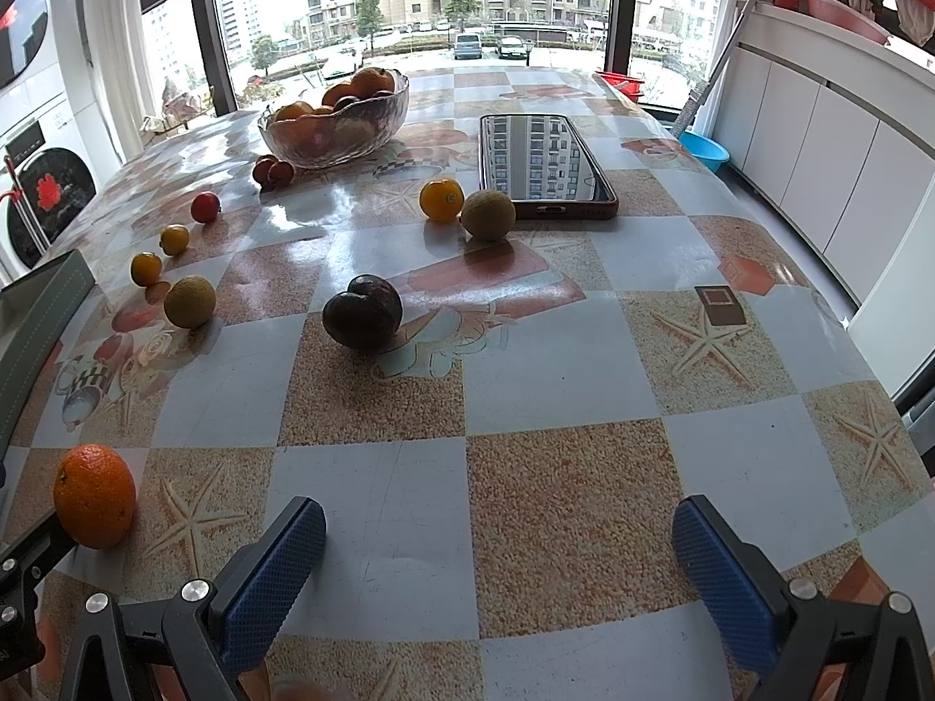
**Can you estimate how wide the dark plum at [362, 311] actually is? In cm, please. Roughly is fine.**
Something like 3 cm.

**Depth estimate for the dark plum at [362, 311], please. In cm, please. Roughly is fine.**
The dark plum at [362, 311] sits about 14 cm away.

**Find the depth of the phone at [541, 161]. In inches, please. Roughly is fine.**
9 in, roughly.

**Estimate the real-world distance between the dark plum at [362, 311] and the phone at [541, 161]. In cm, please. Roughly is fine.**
Around 17 cm.

